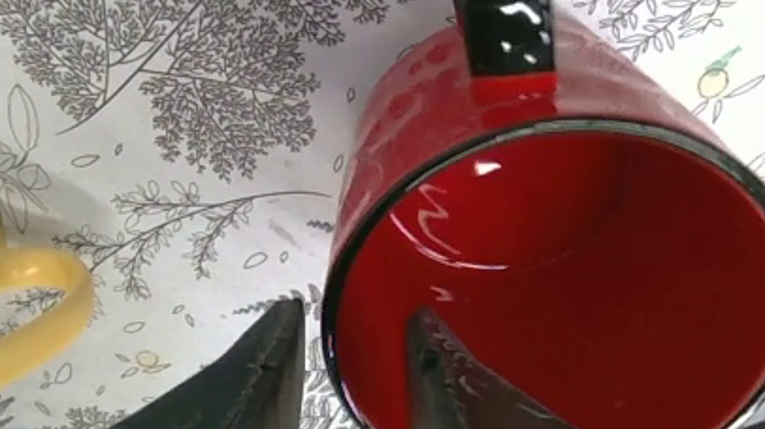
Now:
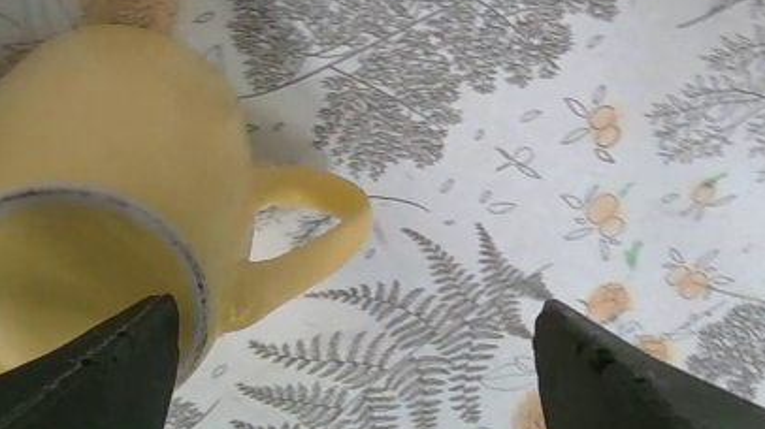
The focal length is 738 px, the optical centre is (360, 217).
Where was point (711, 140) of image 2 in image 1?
[695, 8]
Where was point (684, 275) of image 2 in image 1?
hidden
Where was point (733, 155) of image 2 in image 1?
[743, 18]
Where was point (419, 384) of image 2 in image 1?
hidden
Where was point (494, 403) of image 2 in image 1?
hidden
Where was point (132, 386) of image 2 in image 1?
on the gripper
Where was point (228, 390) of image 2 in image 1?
hidden
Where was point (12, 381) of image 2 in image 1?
on the gripper
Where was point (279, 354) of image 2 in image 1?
hidden
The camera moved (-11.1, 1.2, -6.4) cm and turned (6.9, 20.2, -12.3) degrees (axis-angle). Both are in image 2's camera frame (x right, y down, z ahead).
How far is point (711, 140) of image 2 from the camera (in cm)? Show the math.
Same point in image 1: (695, 8)
Lens distortion: small
Corrected for the turn = (695, 8) rotated by (-6.9, -20.2, 12.3) degrees = (435, 157)
Disparity in x = 435 - 711 = -276 px
Pixels from centre = 435 - 360 = 75 px
Depth = (focal length * move right - pixels from centre * move ahead) / disparity = (738 * (-11.1) - 75 * (-6.4)) / (-276) = (-8191.8 - (-480)) / (-276) = -7711.8 / (-276) = 27.9 cm
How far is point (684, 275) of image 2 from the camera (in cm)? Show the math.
Same point in image 1: hidden, so can't triangulate
Estimated depth ~ 30.3 cm
